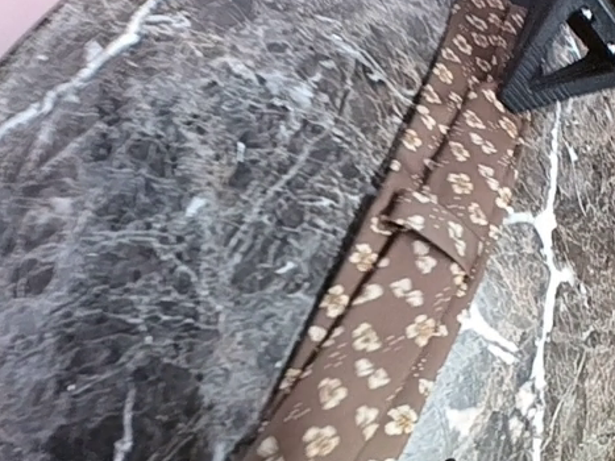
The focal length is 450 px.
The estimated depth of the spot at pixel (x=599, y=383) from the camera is 18.3 centimeters.
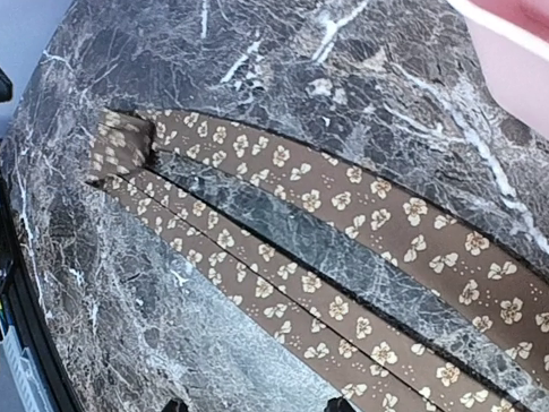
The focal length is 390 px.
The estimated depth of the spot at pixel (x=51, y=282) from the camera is 34.9 centimeters.
